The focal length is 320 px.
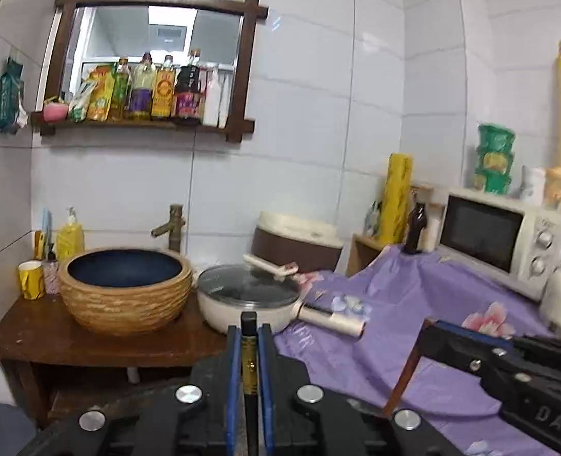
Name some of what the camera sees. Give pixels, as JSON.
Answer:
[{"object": "black chopstick", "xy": [252, 419]}]

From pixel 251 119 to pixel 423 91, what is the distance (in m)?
0.777

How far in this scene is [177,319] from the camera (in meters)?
0.839

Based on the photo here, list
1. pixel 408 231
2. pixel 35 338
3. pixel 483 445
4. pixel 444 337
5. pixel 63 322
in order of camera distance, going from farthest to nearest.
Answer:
pixel 408 231 → pixel 63 322 → pixel 35 338 → pixel 483 445 → pixel 444 337

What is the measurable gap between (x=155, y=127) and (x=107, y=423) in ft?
3.348

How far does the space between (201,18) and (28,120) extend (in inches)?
27.99

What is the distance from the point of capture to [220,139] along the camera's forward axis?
1.076 m

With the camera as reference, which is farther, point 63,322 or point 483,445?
point 63,322

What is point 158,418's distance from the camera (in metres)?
0.061

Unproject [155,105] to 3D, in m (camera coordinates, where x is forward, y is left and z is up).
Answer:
(0.891, 0.386, 0.398)

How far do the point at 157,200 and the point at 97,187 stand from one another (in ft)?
0.737

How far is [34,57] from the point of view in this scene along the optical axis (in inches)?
26.81

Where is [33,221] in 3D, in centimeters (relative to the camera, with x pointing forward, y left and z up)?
(86.9, 87.6, 4.4)

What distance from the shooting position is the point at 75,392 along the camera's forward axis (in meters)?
0.727

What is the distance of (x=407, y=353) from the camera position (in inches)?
30.27

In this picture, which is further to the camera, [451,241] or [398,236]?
[398,236]

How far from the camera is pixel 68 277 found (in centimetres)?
65.3

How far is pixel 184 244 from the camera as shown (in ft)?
3.628
